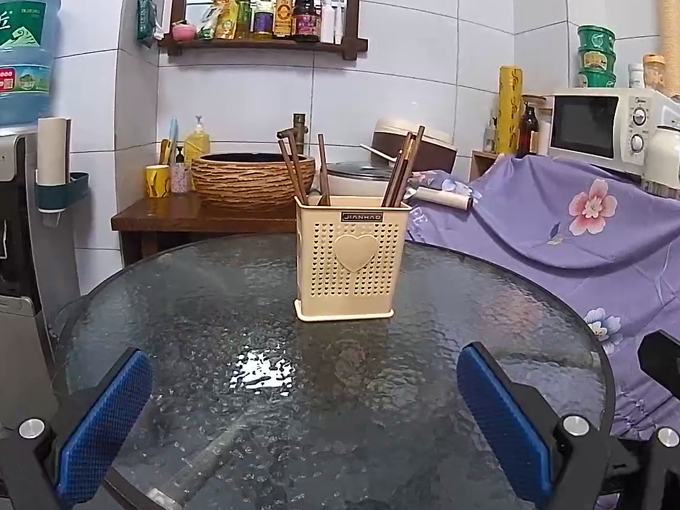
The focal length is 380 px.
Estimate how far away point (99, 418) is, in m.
0.078
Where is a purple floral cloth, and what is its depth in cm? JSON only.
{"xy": [628, 255], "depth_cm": 62.6}
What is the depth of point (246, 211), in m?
1.058
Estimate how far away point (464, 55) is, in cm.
136.0
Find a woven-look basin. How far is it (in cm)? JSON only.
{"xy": [229, 180], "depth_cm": 101.0}
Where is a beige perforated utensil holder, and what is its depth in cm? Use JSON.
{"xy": [349, 244], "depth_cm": 46.9}
